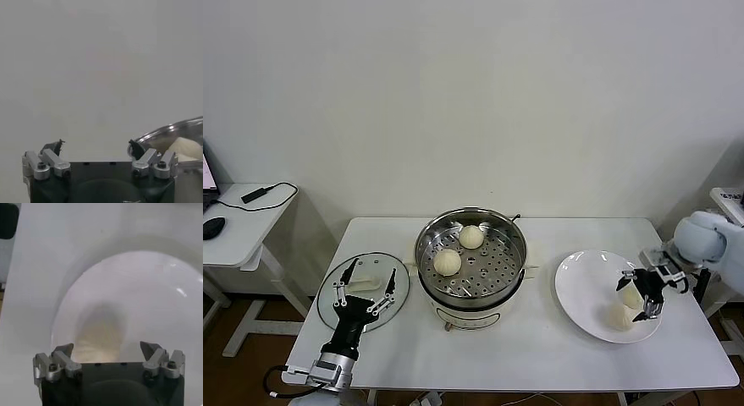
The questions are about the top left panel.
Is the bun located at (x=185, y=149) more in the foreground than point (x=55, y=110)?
yep
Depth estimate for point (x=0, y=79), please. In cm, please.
approximately 56.3 cm
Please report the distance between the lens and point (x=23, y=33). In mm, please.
approximately 575 mm
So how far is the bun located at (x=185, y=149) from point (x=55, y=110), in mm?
approximately 391 mm
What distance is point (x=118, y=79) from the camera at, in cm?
approximately 62.6 cm
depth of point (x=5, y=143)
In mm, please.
approximately 568 mm
